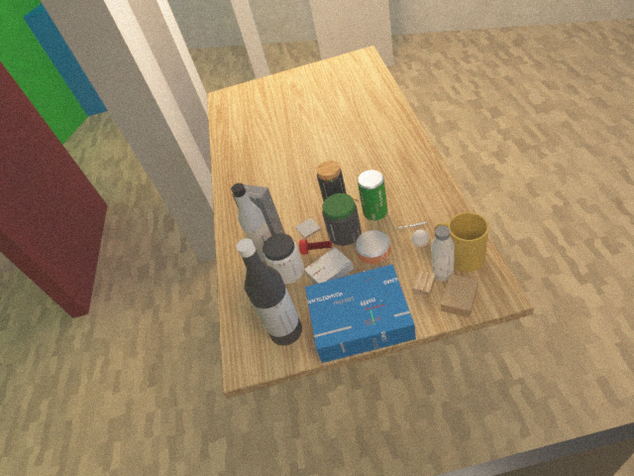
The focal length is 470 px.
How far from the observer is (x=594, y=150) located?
7.706ft

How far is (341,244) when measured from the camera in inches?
46.72

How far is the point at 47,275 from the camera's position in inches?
81.36

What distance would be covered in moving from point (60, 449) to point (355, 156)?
5.315 ft

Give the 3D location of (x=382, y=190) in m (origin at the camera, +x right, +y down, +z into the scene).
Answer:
(0.163, -0.116, 1.165)

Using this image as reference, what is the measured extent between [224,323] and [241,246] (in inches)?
13.24

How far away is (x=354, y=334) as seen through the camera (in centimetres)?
95.6

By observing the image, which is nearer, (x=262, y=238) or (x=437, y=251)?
(x=437, y=251)

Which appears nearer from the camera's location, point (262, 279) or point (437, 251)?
point (262, 279)

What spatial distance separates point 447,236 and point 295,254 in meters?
0.344

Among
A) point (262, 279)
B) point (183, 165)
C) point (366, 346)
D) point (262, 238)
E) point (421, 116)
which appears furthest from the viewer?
point (421, 116)

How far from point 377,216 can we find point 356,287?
0.255 meters

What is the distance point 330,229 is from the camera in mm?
1160

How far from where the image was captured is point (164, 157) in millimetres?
1912

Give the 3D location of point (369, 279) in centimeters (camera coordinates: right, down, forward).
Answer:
(11.7, 9.0, 103.7)

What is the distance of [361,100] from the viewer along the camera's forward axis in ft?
5.264

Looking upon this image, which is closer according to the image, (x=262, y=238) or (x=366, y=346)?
(x=366, y=346)

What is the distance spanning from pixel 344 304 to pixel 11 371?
6.306ft

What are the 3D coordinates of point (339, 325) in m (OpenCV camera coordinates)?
(0.047, 0.181, 0.976)

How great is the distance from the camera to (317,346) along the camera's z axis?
3.132 ft

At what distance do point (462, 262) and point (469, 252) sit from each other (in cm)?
4.0

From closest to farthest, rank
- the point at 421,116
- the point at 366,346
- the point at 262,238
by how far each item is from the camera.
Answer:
the point at 366,346, the point at 262,238, the point at 421,116

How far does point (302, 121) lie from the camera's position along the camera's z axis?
1.593 metres
